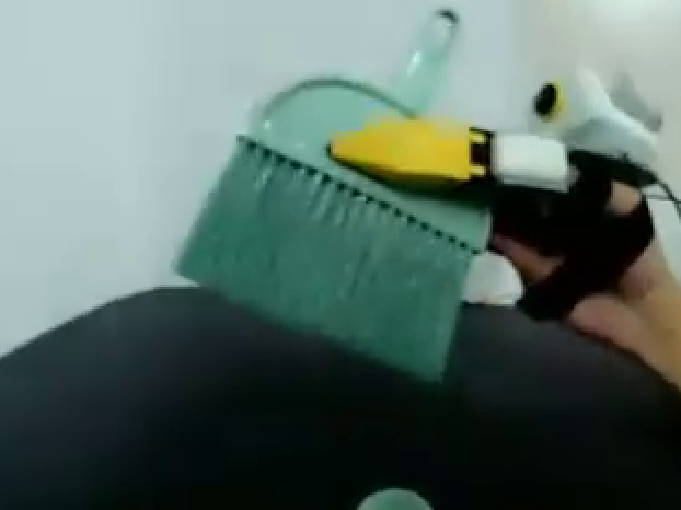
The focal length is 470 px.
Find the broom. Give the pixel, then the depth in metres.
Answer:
[333,244], 0.184 metres

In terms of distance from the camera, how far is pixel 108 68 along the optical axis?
552 mm

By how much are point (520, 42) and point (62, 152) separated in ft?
1.850

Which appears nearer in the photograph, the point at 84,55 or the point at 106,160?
the point at 84,55

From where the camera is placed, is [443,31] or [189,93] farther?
[189,93]

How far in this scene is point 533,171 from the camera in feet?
0.579

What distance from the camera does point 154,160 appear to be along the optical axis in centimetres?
64.1

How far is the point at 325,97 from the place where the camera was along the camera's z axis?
0.195 m

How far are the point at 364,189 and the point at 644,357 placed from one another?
0.182 meters

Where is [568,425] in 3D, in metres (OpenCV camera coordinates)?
(0.144, 0.106, 0.252)

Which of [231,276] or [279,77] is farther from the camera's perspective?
[279,77]

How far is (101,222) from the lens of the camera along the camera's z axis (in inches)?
22.71

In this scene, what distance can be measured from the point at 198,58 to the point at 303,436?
547 millimetres

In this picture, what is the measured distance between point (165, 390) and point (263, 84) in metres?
0.412

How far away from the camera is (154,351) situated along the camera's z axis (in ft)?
1.336

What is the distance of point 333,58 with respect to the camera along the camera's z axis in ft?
1.801

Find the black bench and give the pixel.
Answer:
(27,473)

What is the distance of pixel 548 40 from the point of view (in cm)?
47.2

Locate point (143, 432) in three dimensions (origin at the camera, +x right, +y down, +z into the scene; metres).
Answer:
(-0.133, 0.107, 0.267)
